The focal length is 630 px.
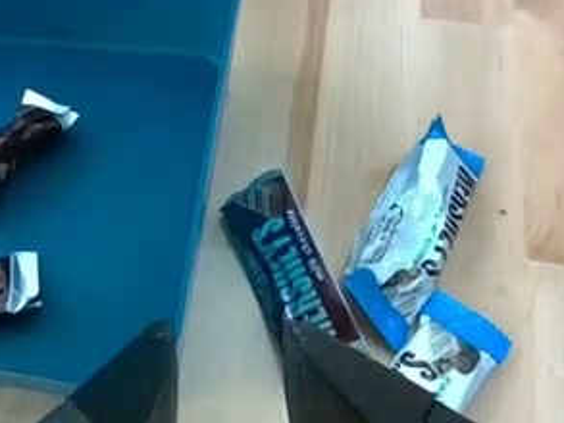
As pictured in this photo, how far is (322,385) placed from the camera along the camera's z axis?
8.5 cm

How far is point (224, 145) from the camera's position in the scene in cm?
27.9

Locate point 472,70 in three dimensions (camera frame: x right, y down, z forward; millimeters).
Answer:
(85, -64, 307)

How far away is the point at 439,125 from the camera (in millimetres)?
268

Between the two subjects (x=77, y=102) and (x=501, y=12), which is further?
(x=501, y=12)

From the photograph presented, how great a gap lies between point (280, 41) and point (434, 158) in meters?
0.100

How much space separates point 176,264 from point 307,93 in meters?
0.103

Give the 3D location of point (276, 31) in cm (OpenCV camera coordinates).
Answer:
(-0.4, -8.8, 31.2)

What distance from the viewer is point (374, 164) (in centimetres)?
27.9

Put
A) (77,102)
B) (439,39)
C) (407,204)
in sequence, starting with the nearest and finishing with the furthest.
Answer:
(407,204) < (77,102) < (439,39)

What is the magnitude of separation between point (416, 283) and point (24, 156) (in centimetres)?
16.9

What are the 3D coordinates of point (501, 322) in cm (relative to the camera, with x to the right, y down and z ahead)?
(8.1, 4.2, 24.9)

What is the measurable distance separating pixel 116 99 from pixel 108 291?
97mm

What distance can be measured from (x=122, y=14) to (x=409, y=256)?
16.7 cm

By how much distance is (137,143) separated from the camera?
0.910 ft

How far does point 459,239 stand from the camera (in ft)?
0.869

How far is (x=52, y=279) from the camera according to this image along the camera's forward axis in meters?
0.243

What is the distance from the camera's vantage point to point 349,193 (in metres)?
0.272

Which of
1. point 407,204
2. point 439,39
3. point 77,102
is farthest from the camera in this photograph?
point 439,39

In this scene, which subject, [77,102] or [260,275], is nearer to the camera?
[260,275]

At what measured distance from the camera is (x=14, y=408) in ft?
0.718

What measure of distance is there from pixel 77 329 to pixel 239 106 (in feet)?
0.410

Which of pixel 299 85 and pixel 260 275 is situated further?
pixel 299 85
